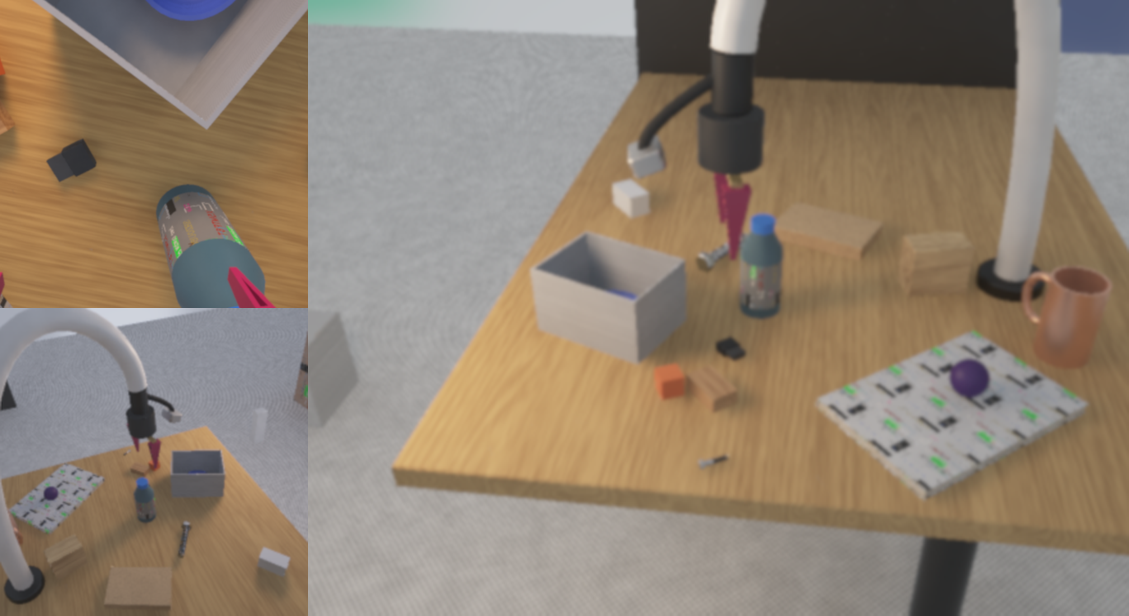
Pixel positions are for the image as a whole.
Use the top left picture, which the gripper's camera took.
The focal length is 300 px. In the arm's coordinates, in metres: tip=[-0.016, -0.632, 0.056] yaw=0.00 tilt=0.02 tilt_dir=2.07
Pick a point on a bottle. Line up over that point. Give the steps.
Bottle: at (207, 264)
Spot straight below the gripper: (115, 157)
Offset right in the picture ≈ 0.050 m
Offset up in the picture ≈ -0.031 m
Picture right, in the arm's axes = (cos(yaw), sin(yaw)) = (cos(0.00), sin(0.00)) = (1.000, 0.000)
Picture up, in the arm's axes = (-sin(yaw), cos(yaw)) = (0.000, 1.000)
Move = offset right * picture right + offset up * picture up = 0.050 * (1.000, 0.000) + (-0.031) * (0.000, 1.000) = (0.050, -0.031) m
New position = tip + move = (-0.016, -0.632) + (0.050, -0.031) = (0.034, -0.663) m
Distance to move = sqrt(0.050^2 + (-0.031)^2) = 0.059 m
Lined up already (within 0.02 m)? 0.059 >= 0.02, so no
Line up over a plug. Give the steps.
Plug: at (71, 161)
Spot straight below the gripper: (115, 157)
Offset right in the picture ≈ -0.034 m
Offset up in the picture ≈ 0.002 m
Picture right, in the arm's axes = (cos(yaw), sin(yaw)) = (cos(0.00), sin(0.00)) = (1.000, 0.000)
Picture up, in the arm's axes = (-sin(yaw), cos(yaw)) = (0.000, 1.000)
Move = offset right * picture right + offset up * picture up = -0.034 * (1.000, 0.000) + 0.002 * (0.000, 1.000) = (-0.034, 0.002) m
New position = tip + move = (-0.016, -0.632) + (-0.034, 0.002) = (-0.050, -0.630) m
Distance to move = sqrt((-0.034)^2 + 0.002^2) = 0.034 m
Lined up already (within 0.02 m)? 0.034 >= 0.02, so no
